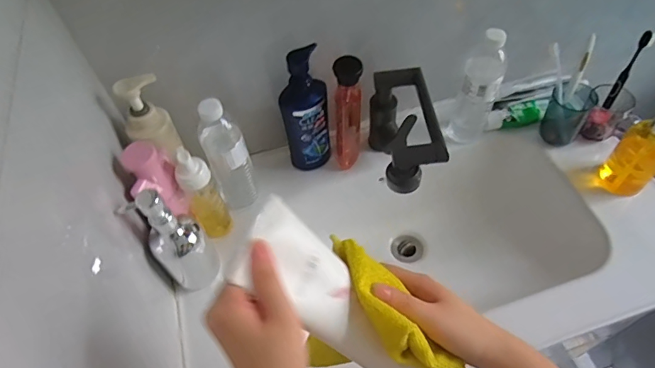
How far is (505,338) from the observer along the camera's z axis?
374 millimetres

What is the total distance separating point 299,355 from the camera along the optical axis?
1.033 feet

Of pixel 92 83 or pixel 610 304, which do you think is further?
pixel 610 304

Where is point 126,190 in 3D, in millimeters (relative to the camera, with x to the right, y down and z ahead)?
(-269, 9, 599)

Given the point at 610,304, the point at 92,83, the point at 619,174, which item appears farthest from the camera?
the point at 619,174

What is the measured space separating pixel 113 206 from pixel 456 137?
1.897 feet

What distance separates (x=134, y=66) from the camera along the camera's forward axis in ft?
2.18

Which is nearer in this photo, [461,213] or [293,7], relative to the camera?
[293,7]

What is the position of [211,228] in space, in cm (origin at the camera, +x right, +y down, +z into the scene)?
(-17.9, 6.8, 68.8)

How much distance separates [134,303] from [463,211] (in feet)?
1.86

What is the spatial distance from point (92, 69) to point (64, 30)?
8.0 cm

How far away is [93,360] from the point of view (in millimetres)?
388

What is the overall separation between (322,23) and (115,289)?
0.49 metres

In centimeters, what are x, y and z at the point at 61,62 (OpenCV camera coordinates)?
(-30.3, -13.9, 50.9)

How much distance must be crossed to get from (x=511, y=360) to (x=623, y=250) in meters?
0.45

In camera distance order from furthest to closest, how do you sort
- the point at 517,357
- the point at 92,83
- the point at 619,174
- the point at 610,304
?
1. the point at 619,174
2. the point at 610,304
3. the point at 92,83
4. the point at 517,357

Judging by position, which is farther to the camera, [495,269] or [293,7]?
[495,269]

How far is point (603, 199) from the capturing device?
0.73 m

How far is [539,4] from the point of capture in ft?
2.98

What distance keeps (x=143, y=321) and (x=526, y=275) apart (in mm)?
612

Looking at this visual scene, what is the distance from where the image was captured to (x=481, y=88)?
712 mm

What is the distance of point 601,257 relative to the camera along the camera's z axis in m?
0.69

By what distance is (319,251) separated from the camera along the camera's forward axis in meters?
0.36
